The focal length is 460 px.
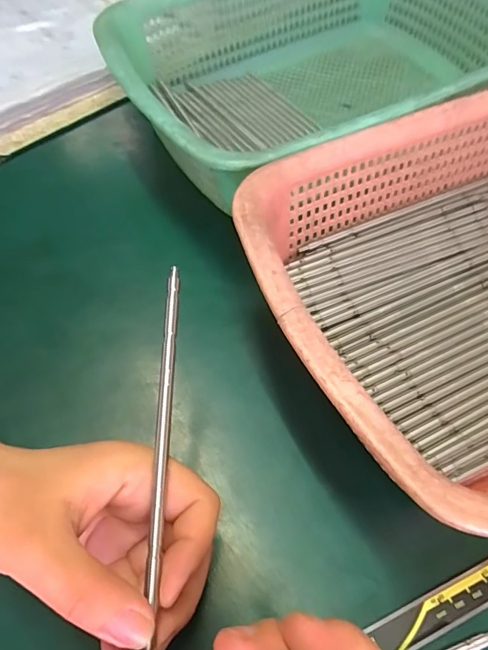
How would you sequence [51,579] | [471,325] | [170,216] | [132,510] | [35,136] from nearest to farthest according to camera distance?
[51,579] < [132,510] < [471,325] < [170,216] < [35,136]

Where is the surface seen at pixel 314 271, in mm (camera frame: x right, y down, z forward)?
(45, -33, 296)

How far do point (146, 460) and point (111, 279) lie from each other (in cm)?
17.0

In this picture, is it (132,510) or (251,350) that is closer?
(132,510)

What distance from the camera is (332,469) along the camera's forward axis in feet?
0.788

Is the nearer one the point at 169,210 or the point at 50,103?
the point at 169,210

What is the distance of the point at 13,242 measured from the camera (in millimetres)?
332

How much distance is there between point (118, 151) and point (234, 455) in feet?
0.941

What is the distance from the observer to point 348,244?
31.1 centimetres

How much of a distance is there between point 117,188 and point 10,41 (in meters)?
0.194

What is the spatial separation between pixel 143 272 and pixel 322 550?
0.213 meters

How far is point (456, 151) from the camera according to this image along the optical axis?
1.037ft

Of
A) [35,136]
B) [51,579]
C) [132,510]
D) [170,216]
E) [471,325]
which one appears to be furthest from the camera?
[35,136]

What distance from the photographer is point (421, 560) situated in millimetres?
212

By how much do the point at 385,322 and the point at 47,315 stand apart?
21.2cm

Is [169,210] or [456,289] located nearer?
[456,289]

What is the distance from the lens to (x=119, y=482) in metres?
0.175

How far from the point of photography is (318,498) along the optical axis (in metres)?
0.233

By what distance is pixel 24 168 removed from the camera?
1.268 ft

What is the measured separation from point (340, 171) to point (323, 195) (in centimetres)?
1.6

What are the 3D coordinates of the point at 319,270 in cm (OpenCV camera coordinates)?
(4.8, -3.3, 29.7)

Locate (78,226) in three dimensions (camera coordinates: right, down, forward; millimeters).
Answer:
(-123, -72, 348)

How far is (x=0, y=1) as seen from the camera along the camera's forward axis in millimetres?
492
